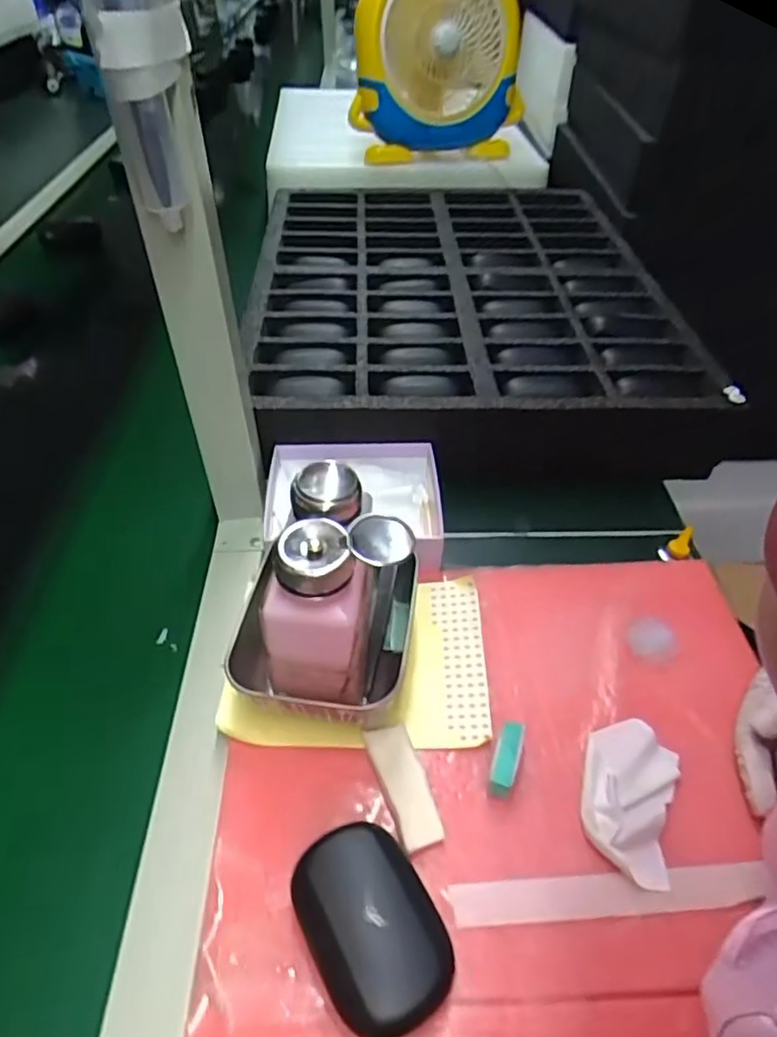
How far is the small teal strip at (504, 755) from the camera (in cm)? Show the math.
Opposite edges: (516, 721), (497, 797)
Real size ≈ 4.5 cm
Apparent size = √((516 − 497)² + (797 − 721)²) = 78 px
Focal length ≈ 640 px
Distance = focal length × real size ÷ apparent size = 640 × 4.5 ÷ 78 = 36.9 cm
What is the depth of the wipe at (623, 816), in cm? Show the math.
Opposite edges: (641, 720), (626, 878)
Real size ≈ 8.9 cm
Apparent size = √((641 − 626)² + (878 − 720)²) = 159 px
Distance = focal length × real size ÷ apparent size = 640 × 8.9 ÷ 159 = 35.8 cm
